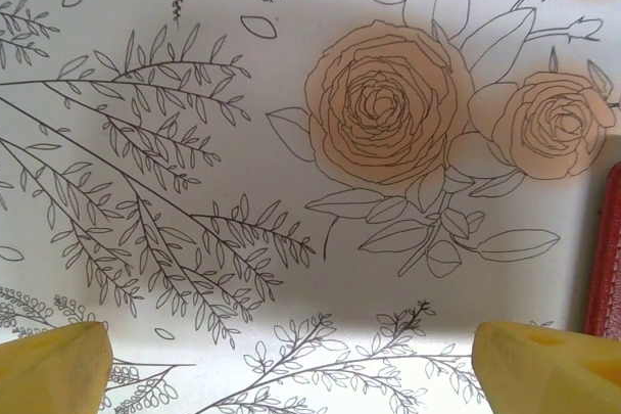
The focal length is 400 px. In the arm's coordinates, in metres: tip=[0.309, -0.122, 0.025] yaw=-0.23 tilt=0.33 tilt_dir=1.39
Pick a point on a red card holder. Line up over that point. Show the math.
Red card holder: at (605, 297)
Going straight down, the gripper lands at: (306, 314)
Gap right in the image ≈ 0.076 m
Gap up in the image ≈ 0.004 m
Image right, in the arm's axes = (cos(yaw), sin(yaw)) = (cos(-0.23), sin(-0.23)) = (0.974, -0.228)
Image up, in the arm's axes = (-sin(yaw), cos(yaw)) = (0.228, 0.974)
Move = gap right × image right + gap up × image up = 0.076 × (0.974, -0.228) + 0.004 × (0.228, 0.974) = (0.075, -0.013) m
Goal = tip + move = (0.309, -0.122) + (0.075, -0.013) = (0.384, -0.135) m
Distance to move = √(0.075² + (-0.013)²) = 0.076 m
Lined up before the move (within 0.02 m)? 0.076 ≥ 0.02, so no
